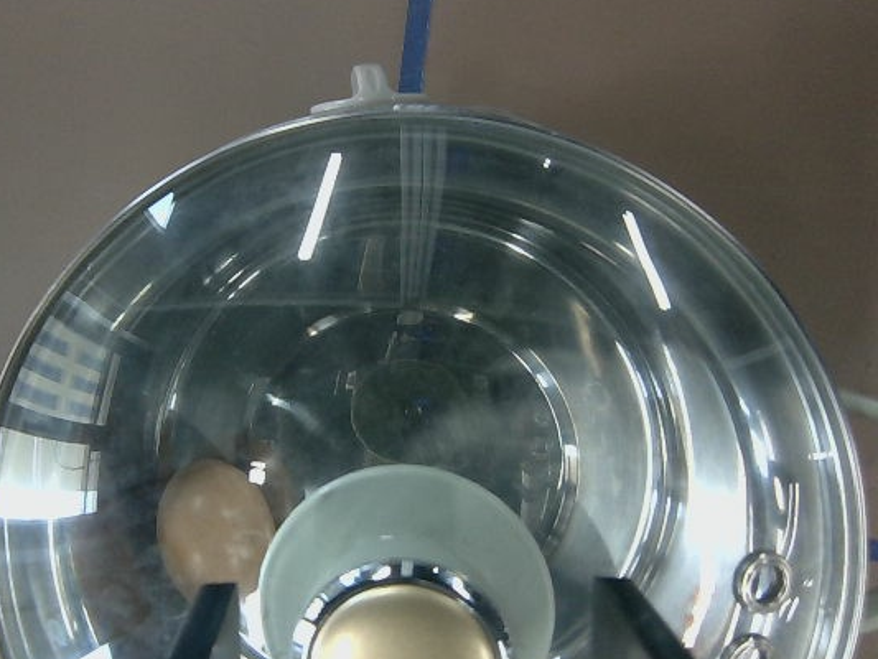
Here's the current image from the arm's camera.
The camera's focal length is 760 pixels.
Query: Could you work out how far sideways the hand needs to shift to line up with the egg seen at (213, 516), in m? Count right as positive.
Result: -0.061
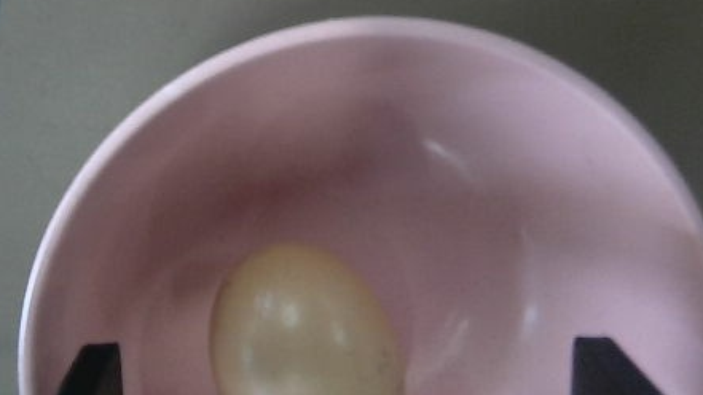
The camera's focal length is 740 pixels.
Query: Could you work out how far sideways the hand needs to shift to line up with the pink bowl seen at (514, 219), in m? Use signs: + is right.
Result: 0.044
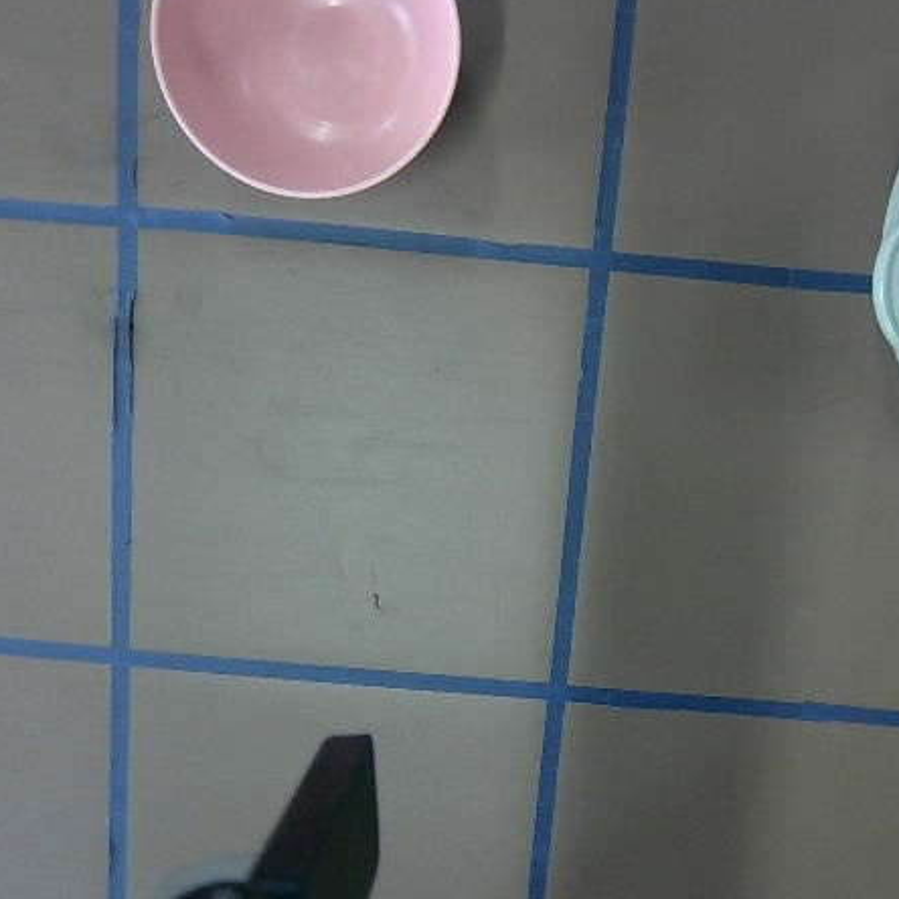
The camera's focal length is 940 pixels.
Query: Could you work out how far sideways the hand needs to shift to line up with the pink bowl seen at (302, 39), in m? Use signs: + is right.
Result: -0.147
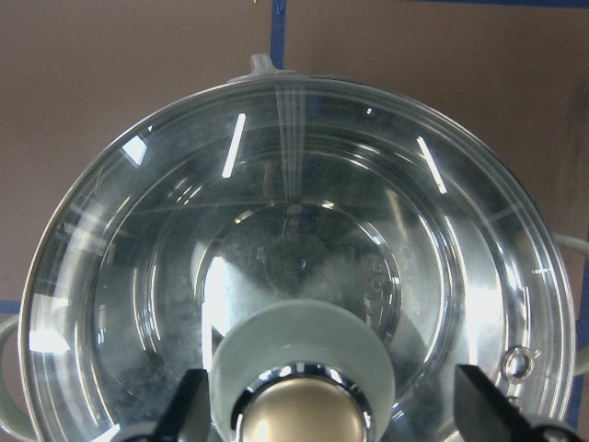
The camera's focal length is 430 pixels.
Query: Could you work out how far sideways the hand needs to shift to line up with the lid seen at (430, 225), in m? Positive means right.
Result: 0.062
